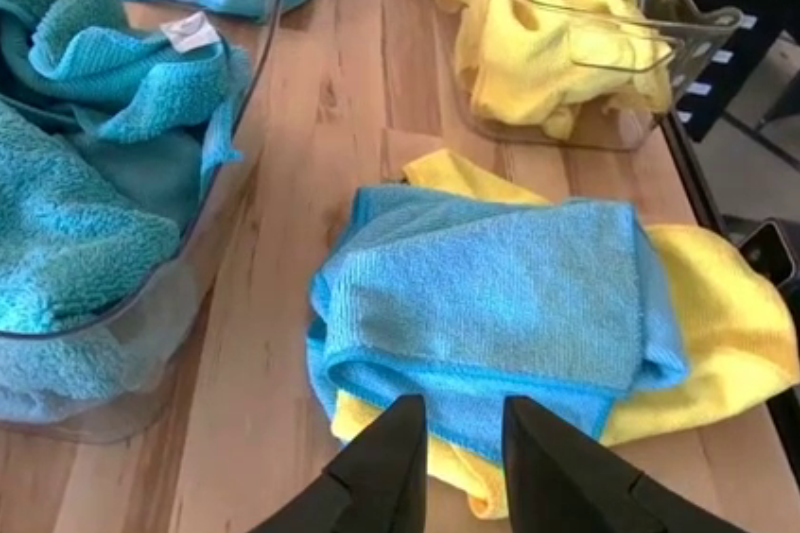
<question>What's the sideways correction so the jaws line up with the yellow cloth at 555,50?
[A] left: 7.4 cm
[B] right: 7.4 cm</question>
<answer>B</answer>
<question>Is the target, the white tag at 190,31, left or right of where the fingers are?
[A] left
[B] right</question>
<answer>A</answer>
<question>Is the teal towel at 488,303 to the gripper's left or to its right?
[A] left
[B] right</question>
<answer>B</answer>
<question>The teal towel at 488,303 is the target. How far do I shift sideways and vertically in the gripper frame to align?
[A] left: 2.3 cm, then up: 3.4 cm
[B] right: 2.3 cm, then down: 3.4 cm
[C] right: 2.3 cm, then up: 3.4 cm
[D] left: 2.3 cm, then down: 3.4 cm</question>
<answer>B</answer>
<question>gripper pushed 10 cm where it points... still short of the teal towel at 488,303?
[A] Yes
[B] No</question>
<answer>A</answer>
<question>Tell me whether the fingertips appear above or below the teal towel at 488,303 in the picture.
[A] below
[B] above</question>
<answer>A</answer>
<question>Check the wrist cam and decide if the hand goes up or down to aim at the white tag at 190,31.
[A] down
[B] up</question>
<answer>B</answer>
